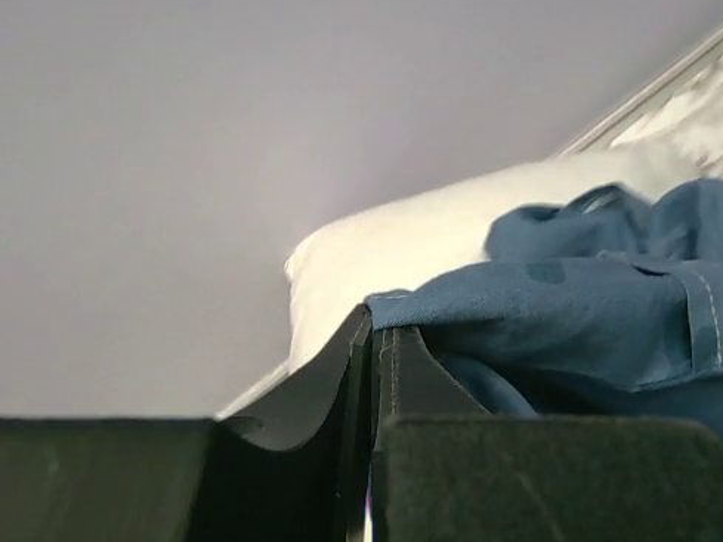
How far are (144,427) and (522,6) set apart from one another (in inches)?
23.49

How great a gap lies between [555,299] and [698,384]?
0.228ft

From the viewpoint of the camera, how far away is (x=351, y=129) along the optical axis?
0.561 metres

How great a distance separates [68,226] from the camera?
1.709 feet

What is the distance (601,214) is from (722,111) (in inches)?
16.20

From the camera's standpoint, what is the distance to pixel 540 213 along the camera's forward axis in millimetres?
328

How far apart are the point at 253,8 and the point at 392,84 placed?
5.83 inches

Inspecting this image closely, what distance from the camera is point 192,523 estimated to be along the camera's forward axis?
0.104 ft

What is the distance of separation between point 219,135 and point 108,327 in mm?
236

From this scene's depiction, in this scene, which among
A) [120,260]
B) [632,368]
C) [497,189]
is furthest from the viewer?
[120,260]

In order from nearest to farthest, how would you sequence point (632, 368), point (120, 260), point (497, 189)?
1. point (632, 368)
2. point (497, 189)
3. point (120, 260)

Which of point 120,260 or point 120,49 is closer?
point 120,49

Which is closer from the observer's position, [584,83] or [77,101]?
[77,101]

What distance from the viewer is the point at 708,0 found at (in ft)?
2.032

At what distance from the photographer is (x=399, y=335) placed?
0.383 ft

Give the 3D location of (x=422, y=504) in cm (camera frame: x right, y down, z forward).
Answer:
(0.3, 1.2, 3.1)

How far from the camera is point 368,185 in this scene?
0.612 meters

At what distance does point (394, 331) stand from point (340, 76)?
44.4 centimetres

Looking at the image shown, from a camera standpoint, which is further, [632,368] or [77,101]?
[77,101]

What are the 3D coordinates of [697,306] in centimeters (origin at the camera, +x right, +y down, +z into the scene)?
(10.1, 1.1, 16.6)

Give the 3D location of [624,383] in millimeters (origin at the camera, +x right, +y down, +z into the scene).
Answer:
(76, 32, 162)

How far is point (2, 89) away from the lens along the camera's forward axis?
436mm

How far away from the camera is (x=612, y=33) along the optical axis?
1.971ft
